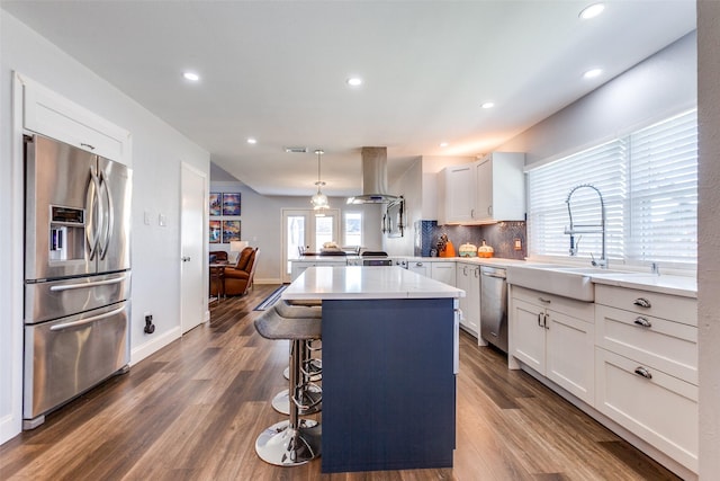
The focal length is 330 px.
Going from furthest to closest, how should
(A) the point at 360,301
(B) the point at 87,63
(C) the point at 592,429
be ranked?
(B) the point at 87,63
(C) the point at 592,429
(A) the point at 360,301

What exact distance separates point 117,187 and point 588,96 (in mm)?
3935

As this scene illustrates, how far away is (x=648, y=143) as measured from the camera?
230 cm

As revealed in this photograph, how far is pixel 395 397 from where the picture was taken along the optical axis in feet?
5.23

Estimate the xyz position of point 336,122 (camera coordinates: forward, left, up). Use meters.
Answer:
(3.46, 0.24, 1.25)

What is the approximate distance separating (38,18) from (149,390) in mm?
2477

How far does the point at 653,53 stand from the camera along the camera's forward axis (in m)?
2.21

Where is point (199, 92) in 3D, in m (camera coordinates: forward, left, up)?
(2.78, 1.36, 1.25)

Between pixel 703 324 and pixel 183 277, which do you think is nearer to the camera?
pixel 703 324

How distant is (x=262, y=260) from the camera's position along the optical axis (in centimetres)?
876

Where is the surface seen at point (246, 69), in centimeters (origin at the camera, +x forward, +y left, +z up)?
(241, 83, 126)

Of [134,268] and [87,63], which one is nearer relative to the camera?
[87,63]

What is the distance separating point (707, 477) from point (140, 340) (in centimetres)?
367

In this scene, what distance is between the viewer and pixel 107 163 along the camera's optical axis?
246cm

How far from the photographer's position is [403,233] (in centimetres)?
616

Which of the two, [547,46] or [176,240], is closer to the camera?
[547,46]

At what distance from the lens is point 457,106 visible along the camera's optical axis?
10.2 feet

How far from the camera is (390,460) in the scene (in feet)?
5.22

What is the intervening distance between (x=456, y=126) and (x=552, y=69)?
1.27 metres

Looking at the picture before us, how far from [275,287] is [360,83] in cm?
634

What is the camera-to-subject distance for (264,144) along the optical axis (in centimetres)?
429

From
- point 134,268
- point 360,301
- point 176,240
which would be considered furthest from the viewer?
point 176,240

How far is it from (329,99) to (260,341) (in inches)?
102
